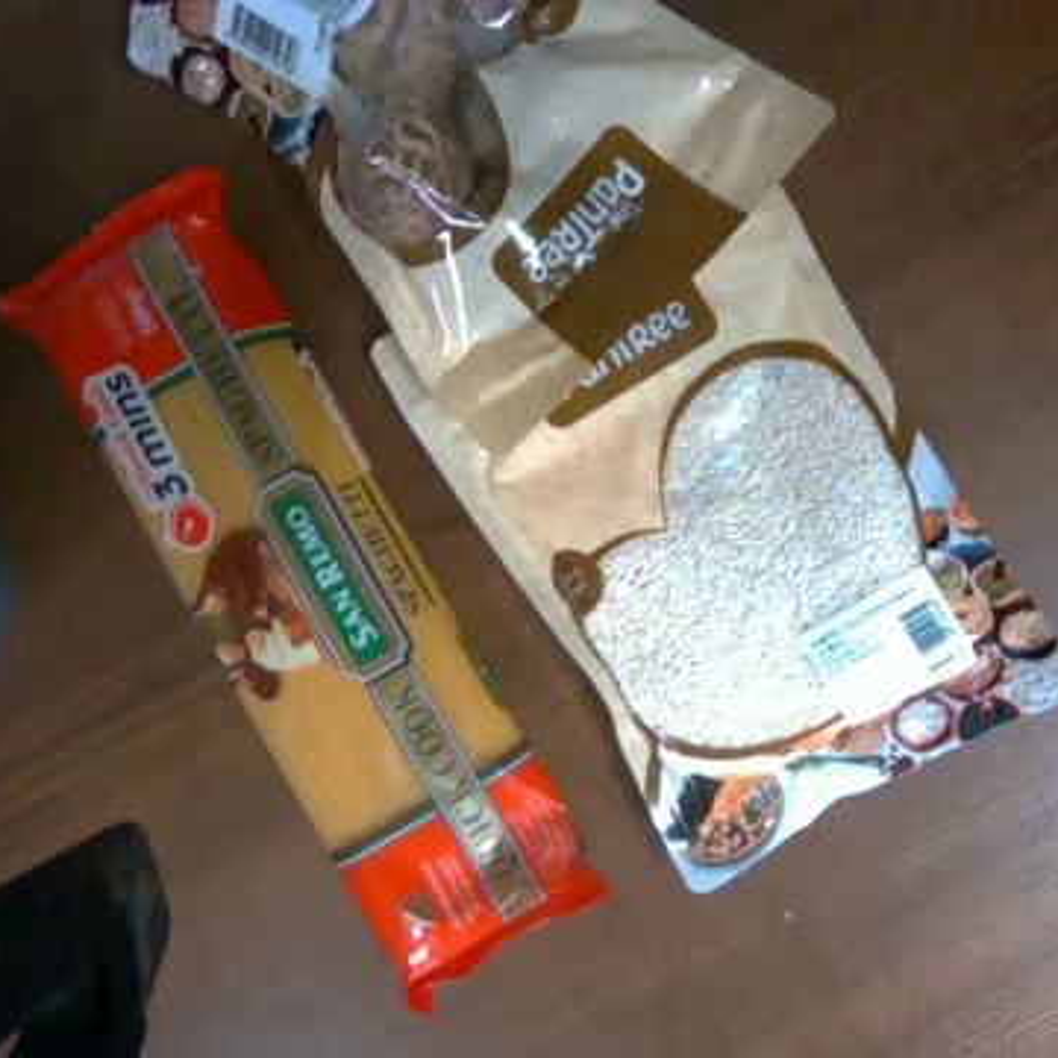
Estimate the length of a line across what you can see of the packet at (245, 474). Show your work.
True span ≈ 29.8 cm
Opposite edges: (97, 228), (520, 931)
Span in the image = √((520 - 97)² + (931 - 228)²) = 820 px
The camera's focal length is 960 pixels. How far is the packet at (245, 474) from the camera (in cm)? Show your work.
Distance = focal length × true span / span in the image = 960 × 29.8 / 820 = 34.9 cm
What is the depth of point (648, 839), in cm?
36.1
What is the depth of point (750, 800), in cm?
33.8
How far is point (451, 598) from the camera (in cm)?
36.6
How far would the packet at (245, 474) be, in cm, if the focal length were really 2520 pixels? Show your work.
Distance = focal length × true span / span in the image = 2520 × 29.8 / 820 = 91.6 cm
